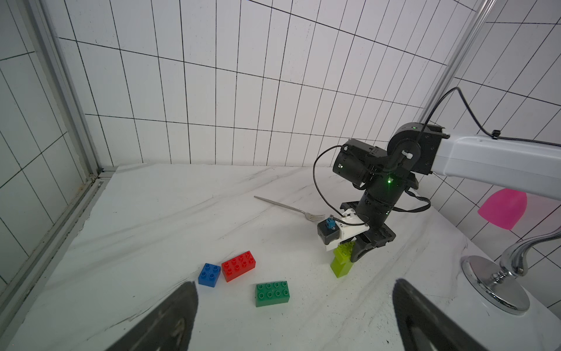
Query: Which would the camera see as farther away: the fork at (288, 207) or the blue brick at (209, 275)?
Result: the fork
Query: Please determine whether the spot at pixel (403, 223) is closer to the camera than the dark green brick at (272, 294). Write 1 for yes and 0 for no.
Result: 0
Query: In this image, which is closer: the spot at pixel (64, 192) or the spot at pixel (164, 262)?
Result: the spot at pixel (164, 262)
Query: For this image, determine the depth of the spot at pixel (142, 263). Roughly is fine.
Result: 0.37 m
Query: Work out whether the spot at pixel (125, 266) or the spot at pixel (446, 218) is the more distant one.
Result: the spot at pixel (446, 218)
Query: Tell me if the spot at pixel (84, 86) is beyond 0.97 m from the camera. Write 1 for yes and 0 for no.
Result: 0
